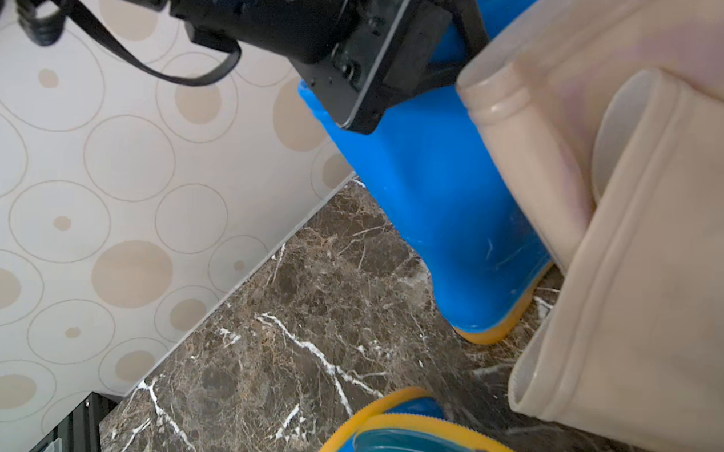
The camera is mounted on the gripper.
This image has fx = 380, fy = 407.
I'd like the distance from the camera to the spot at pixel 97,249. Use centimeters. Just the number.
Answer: 48.4
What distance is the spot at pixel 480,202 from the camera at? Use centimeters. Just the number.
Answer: 25.9
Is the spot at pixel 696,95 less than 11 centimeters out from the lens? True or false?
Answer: False
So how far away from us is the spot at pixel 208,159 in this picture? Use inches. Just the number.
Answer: 20.9
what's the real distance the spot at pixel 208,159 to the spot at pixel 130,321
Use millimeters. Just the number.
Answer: 260
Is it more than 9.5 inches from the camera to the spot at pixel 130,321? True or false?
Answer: True
